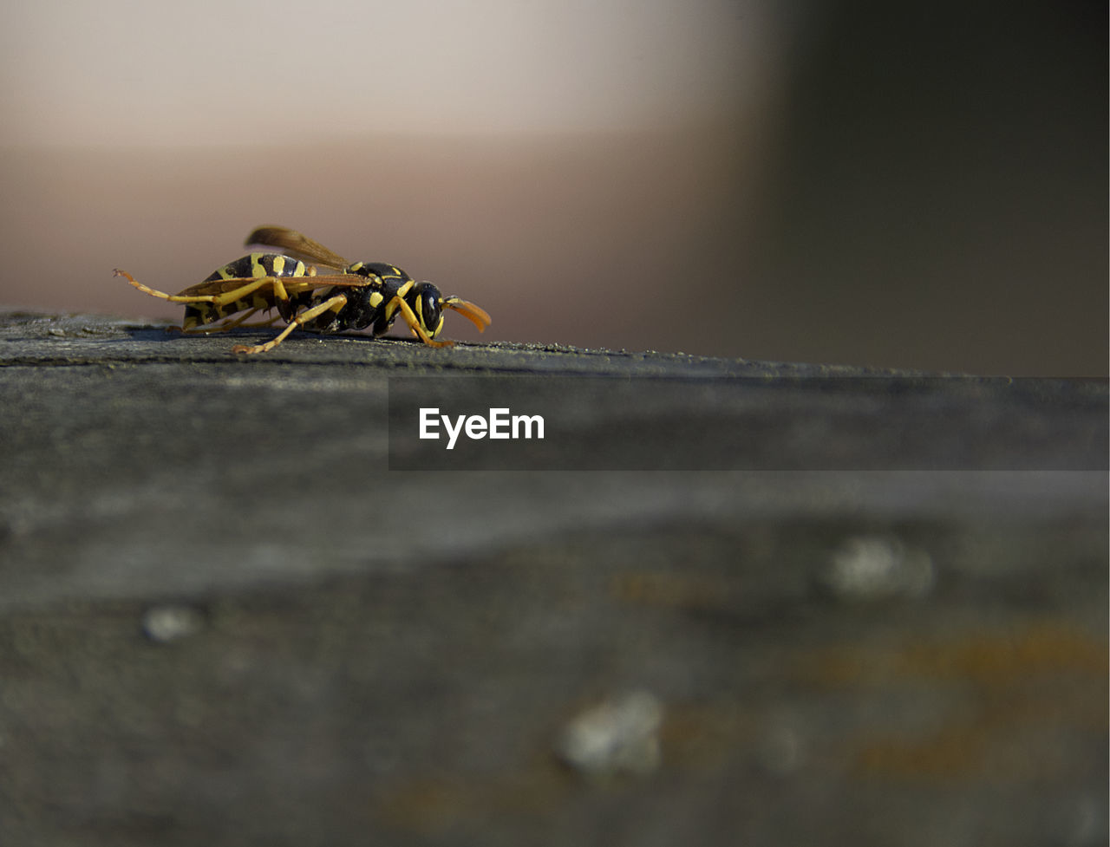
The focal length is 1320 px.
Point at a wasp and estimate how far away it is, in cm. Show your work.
Position in the image: (312, 293)
Opposite edges: (115, 273), (488, 316)
Size in the image = √((488 - 115)² + (316 - 273)²) = 375 px
True size ≈ 2.2 cm
Distance from the camera = focal length × true size / size in the image = 1320 × 2.2 / 375 = 7.7 cm
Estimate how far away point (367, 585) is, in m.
0.036
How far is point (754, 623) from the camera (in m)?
0.036
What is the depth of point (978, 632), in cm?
3.5
